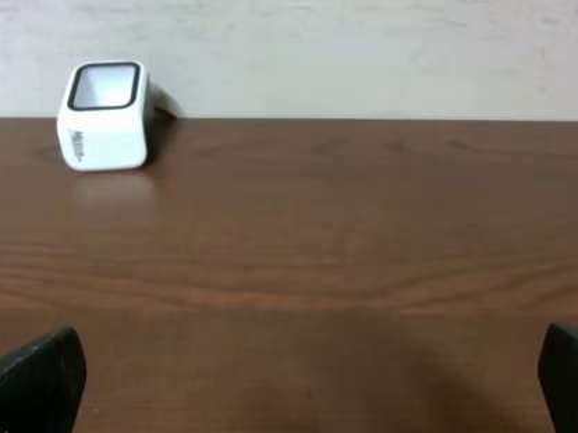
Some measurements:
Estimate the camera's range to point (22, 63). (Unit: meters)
0.581 m
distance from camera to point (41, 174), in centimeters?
49.6 cm
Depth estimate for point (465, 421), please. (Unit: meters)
0.250 m
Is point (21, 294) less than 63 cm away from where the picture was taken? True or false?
True
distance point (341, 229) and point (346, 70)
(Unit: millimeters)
249 mm
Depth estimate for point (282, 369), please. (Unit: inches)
11.2 in
